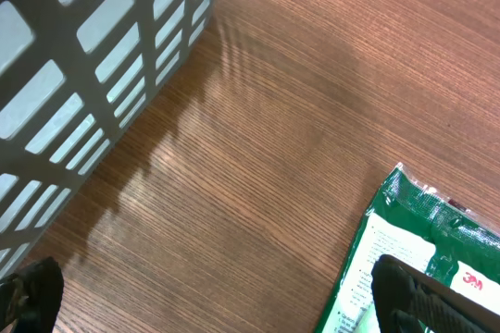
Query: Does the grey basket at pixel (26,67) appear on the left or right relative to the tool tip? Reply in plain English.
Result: The grey basket at pixel (26,67) is positioned to the gripper's left.
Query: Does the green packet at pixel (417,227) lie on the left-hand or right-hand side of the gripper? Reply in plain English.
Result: To bring the tool in line with the green packet at pixel (417,227), nudge it right.
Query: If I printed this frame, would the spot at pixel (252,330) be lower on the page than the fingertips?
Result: Yes.
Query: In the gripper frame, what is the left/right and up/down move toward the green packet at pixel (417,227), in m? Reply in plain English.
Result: In the gripper's frame, pointing the fingers straight at the green packet at pixel (417,227) calls for a shift of 0.152 m right and 0.070 m down.
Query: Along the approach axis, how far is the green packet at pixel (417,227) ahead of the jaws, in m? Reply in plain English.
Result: The forward distance from the fingertips along the gripper's axis to the green packet at pixel (417,227) is 0.116 m.
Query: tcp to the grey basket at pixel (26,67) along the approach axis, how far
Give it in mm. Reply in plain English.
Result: Looking down the gripper's axis, the fingertips are behind the grey basket at pixel (26,67) by 15 mm.
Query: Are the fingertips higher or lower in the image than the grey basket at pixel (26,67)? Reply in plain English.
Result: The fingertips are lower in the image.
